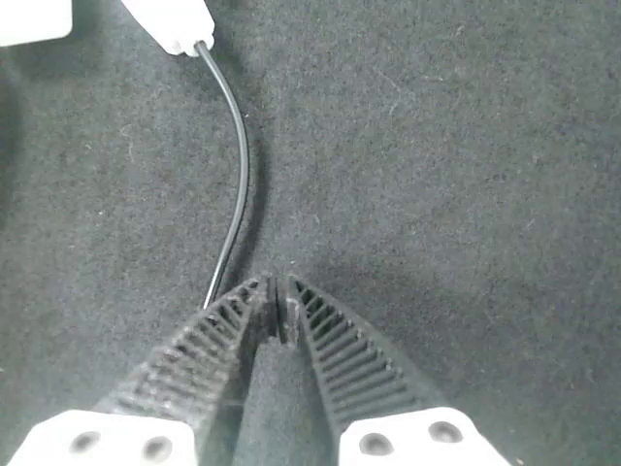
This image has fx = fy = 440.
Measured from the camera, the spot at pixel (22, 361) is 0.142 meters away.
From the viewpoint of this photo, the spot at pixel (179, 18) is 0.125 meters away.
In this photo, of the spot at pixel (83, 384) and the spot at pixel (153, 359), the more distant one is the spot at pixel (83, 384).
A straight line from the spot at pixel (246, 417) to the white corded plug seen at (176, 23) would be 0.117 meters long.
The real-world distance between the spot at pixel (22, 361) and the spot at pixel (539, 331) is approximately 0.160 meters.
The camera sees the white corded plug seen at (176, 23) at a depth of 0.125 meters.
